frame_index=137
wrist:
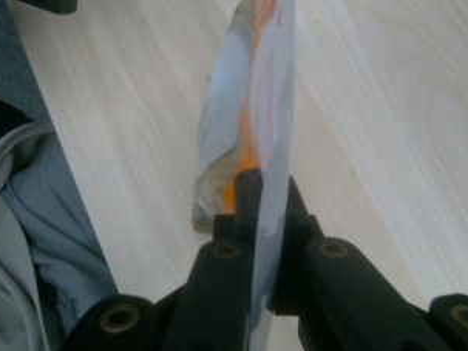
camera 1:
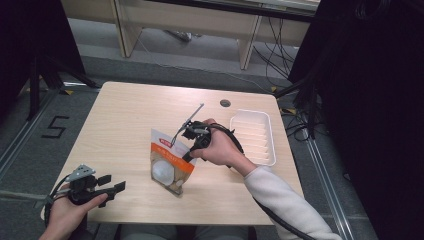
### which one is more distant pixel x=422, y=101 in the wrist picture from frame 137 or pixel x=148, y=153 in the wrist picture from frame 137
Pixel x=148, y=153 in the wrist picture from frame 137

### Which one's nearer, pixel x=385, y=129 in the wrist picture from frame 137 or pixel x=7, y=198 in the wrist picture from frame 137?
Pixel x=385, y=129 in the wrist picture from frame 137

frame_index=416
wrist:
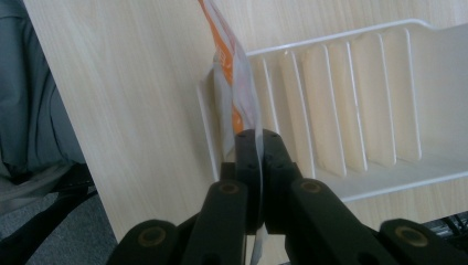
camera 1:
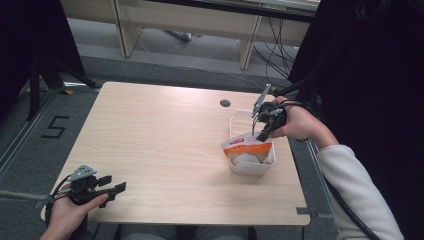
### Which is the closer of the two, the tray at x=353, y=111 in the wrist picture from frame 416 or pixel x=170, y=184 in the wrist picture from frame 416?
The tray at x=353, y=111 in the wrist picture from frame 416

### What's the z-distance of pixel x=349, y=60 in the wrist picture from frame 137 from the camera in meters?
About 0.227 m

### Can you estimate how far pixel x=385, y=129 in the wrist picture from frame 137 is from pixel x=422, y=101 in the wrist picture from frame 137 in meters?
About 0.029 m

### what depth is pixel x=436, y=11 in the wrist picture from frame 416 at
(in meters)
About 0.273 m

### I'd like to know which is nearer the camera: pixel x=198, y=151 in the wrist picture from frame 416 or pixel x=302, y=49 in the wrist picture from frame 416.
Pixel x=302, y=49 in the wrist picture from frame 416

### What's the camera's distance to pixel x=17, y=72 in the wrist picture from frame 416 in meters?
About 0.313 m

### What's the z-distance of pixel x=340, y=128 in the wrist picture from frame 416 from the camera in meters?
About 0.253 m

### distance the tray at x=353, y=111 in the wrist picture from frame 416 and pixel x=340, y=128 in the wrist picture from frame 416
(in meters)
About 0.025 m

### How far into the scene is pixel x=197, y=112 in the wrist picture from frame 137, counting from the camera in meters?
About 0.248 m

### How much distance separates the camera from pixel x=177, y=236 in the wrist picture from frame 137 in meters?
About 0.245 m

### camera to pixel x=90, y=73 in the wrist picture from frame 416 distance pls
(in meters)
About 0.273 m

